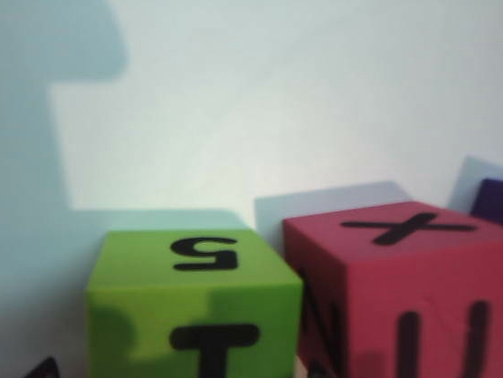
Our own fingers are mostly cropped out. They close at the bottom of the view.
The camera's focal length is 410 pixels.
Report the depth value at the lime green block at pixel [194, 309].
around 9.3 centimetres
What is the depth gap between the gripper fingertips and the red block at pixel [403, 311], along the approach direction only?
around 1.4 centimetres
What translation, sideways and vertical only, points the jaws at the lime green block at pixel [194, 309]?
right by 0.3 centimetres, up by 1.4 centimetres
